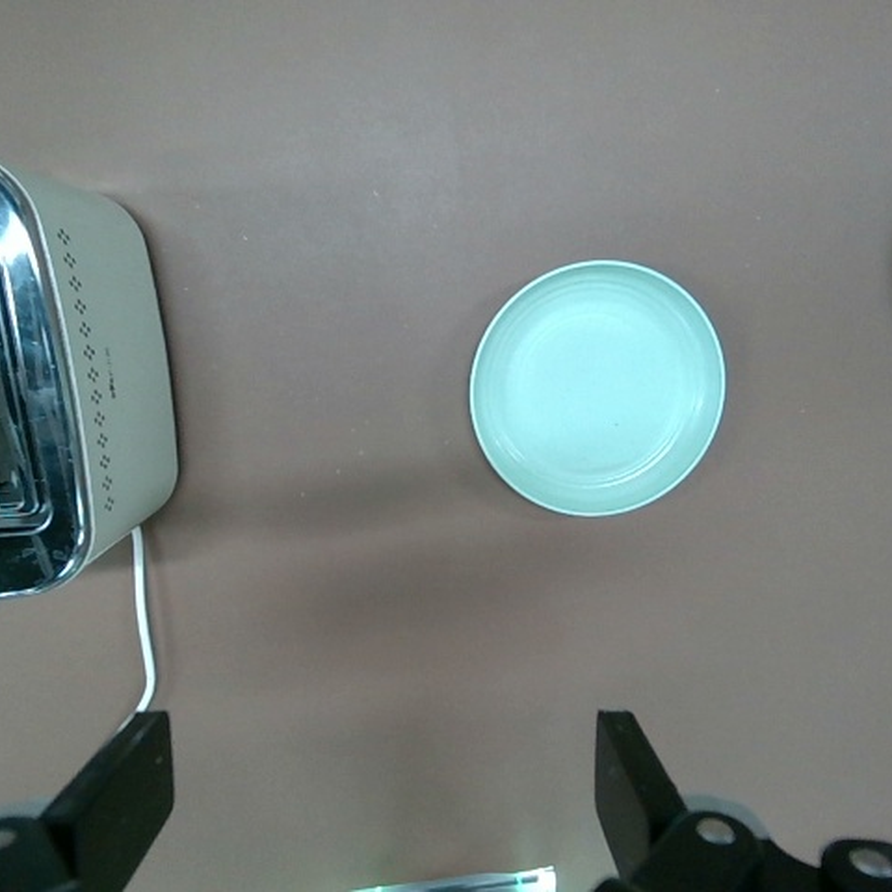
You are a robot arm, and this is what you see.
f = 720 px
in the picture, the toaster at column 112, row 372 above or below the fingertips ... Above.
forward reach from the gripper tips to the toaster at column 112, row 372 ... 0.30 m.
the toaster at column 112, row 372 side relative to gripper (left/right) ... Left.
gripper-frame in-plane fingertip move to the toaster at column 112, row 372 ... 0.19 m to the left, 0.09 m up.
